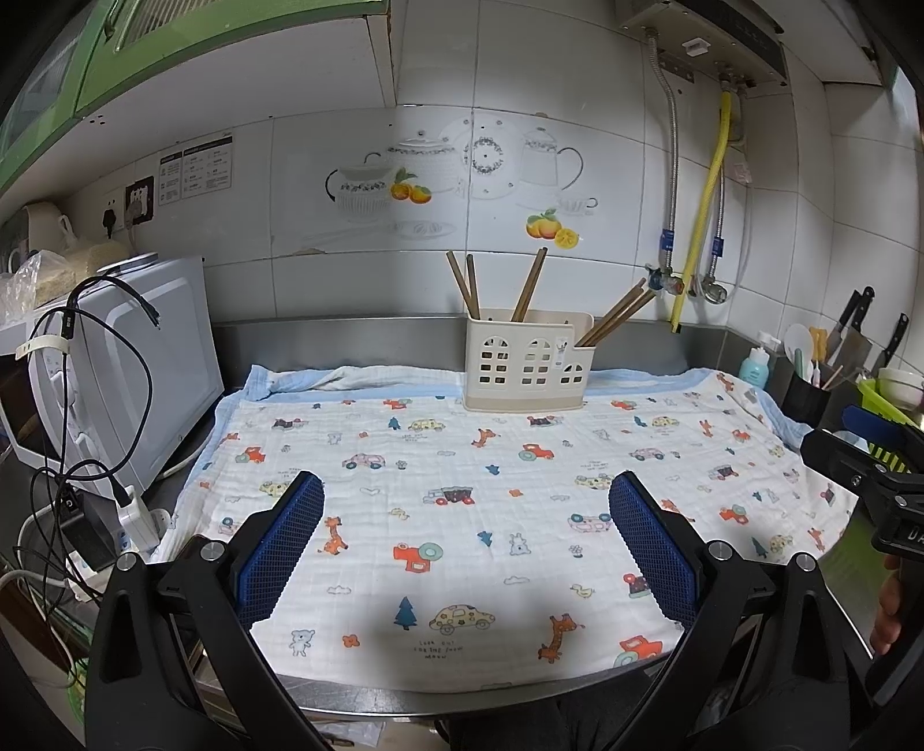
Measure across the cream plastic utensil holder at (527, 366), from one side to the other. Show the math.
True span ≈ 15.7 cm
Edge pixels: (527, 412), (531, 310)
Span in pixels = √((531 - 527)² + (412 - 310)²) = 102 px
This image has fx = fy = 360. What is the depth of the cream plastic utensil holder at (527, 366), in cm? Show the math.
Depth = focal length × true span / span in pixels = 360 × 15.7 / 102 = 55.4 cm
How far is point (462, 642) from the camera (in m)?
0.218
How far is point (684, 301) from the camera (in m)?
0.644
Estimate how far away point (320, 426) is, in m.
0.469
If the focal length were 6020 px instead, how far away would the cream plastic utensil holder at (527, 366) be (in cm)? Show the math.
Depth = focal length × true span / span in pixels = 6020 × 15.7 / 102 = 926.6 cm
